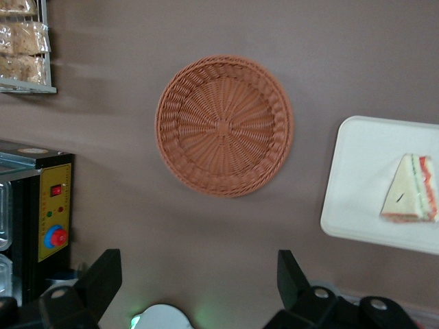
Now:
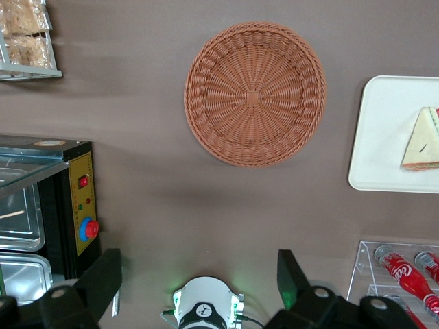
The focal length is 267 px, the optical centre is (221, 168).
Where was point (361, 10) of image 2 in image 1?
[338, 51]
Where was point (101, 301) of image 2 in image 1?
on the gripper
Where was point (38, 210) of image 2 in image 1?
[9, 211]
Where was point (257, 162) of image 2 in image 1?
[221, 191]
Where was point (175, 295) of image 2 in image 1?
[133, 320]
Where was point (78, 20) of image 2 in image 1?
[76, 45]
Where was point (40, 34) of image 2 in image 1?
[41, 55]
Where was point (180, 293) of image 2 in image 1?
[138, 318]
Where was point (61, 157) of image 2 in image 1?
[33, 165]
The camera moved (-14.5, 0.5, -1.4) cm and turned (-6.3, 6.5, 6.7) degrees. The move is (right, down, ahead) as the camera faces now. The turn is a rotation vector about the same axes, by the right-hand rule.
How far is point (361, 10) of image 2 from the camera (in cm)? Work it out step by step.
In image 1: (338, 51)
Lens distortion: small
With the camera's turn undone = (338, 51) rotated by (6.3, -6.5, -6.7) degrees = (293, 8)
Parallax in x = 293 − 361 = -68 px
Pixels from centre = 293 − 221 = 72 px
Depth = (focal length × move right − pixels from centre × move ahead) / parallax = (267 × (-14.5) − 72 × (-1.4)) / (-68) = (-3871.5 − (-100.8)) / (-68) = -3770.7 / (-68) = 55.5 cm
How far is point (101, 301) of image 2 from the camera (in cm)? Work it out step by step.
In image 1: it moves with the camera, so can't triangulate
Estimated depth ≈ 12.3 cm
